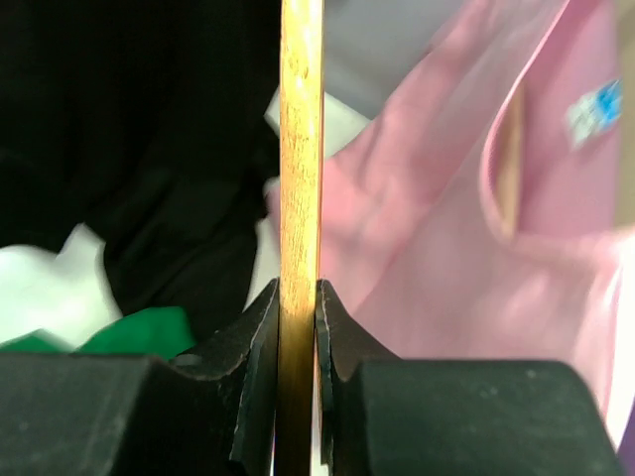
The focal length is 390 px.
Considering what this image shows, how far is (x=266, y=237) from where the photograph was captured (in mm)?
513

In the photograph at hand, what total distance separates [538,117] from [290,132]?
0.201 metres

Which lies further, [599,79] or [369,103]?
[369,103]

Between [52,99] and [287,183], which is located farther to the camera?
[52,99]

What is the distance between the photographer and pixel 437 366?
34mm

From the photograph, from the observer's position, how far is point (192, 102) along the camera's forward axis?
1.301ft

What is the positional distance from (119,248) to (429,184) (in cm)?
37.0

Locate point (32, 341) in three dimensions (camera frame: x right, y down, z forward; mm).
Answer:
(-317, 108, 426)

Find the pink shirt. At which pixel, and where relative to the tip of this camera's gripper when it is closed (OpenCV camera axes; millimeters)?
[446,248], offset (97, -13, 124)

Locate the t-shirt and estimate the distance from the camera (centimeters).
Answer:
(139,327), 40.4 centimeters

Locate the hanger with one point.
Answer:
(301, 149)

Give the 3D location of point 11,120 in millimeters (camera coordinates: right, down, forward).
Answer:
(-206, -83, 258)

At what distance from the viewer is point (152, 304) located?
1.479ft

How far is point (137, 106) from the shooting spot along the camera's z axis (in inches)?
13.89

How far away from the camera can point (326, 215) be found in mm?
499

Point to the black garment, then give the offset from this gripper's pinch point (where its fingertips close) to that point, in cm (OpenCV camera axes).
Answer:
(149, 149), offset (-18.2, -12.2, 28.2)

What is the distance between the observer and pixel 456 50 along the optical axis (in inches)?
14.81

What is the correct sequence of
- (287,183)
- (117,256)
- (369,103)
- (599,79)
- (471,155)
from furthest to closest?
1. (369,103)
2. (117,256)
3. (471,155)
4. (599,79)
5. (287,183)

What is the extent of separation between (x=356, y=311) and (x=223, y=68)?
0.290m

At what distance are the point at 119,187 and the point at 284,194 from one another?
382 mm

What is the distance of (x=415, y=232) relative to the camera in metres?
0.408
